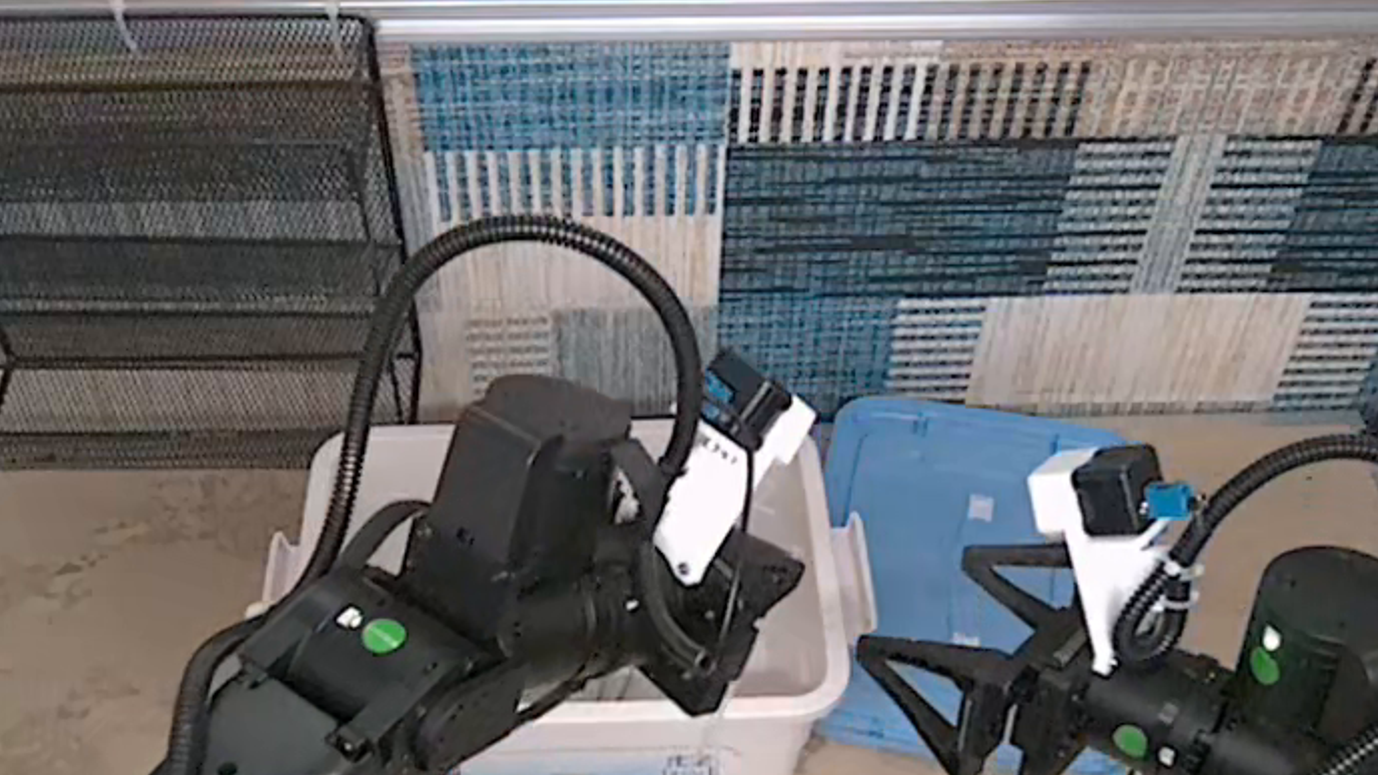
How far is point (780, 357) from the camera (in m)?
1.229
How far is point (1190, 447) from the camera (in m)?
1.252
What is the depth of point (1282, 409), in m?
1.285
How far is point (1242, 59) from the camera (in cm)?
104.3
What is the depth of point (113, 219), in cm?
111.6
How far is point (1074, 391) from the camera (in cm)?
127.7
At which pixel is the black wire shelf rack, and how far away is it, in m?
(81, 231), 1.117 m
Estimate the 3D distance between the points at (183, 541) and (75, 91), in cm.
33.4
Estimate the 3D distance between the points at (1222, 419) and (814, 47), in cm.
51.3
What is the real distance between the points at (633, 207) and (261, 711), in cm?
70.0
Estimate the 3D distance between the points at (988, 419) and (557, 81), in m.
0.465
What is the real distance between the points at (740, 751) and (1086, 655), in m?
0.298
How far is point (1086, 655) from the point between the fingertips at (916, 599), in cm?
10.5
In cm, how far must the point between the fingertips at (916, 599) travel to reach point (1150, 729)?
13.4
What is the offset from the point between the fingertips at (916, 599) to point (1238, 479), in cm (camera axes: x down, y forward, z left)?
-5.0, -12.1, -10.7
